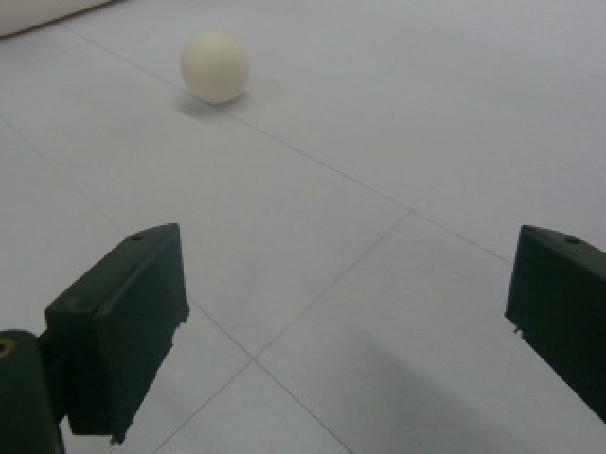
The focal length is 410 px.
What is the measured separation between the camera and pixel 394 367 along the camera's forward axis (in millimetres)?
133

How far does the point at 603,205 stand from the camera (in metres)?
0.176

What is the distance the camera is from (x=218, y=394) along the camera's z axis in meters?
0.131

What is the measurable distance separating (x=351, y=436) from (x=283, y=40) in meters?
0.280

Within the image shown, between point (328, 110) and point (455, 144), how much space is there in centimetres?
7.5

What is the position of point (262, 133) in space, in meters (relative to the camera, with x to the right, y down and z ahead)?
(-0.023, -0.052, 0.229)

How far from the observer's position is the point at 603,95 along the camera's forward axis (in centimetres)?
23.4

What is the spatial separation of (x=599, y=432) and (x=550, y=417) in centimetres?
1.3

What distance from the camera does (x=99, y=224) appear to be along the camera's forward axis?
18.8 centimetres

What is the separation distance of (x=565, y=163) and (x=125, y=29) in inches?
13.32

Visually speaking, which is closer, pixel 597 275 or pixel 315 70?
pixel 597 275

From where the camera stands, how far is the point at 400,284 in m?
0.155

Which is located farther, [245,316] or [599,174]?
[599,174]

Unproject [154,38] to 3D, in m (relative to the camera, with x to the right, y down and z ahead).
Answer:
(-0.118, -0.150, 0.328)

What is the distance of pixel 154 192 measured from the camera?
0.201 metres

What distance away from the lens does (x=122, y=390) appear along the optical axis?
0.070 meters

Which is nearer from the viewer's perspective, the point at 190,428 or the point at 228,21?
the point at 190,428

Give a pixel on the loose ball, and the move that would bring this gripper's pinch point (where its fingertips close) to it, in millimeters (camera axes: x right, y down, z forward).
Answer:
(216, 67), offset (-58, -95, 115)
